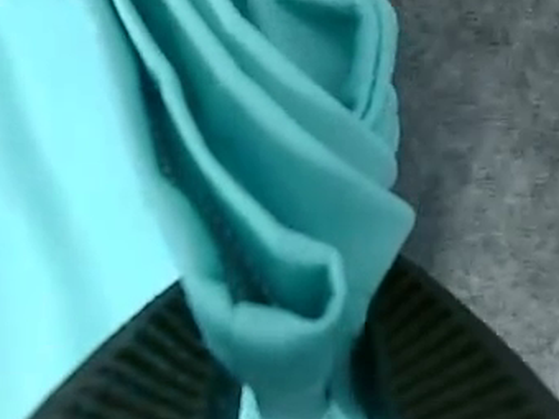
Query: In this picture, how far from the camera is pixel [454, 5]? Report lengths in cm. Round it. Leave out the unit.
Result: 18
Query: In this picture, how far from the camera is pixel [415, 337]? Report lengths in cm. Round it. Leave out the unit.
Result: 11
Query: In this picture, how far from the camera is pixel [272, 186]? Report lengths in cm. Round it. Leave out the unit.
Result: 12
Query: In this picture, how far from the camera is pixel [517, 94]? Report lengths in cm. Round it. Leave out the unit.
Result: 17
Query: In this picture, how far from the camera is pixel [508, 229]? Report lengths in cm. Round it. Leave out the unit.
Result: 18
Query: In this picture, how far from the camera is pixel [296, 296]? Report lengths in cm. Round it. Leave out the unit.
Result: 12
